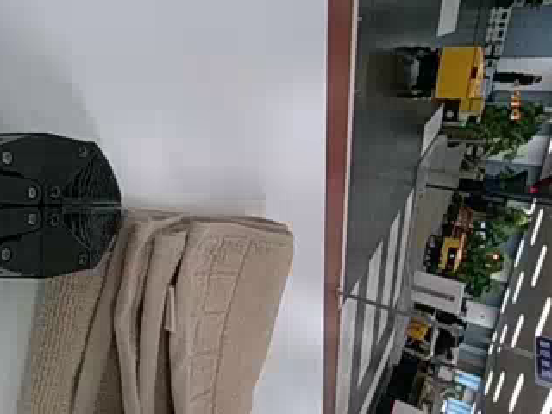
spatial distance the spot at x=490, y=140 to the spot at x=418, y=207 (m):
2.59
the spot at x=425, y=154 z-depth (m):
6.49
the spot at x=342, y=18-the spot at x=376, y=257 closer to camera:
spot at x=342, y=18
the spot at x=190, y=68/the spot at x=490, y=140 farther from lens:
spot at x=490, y=140
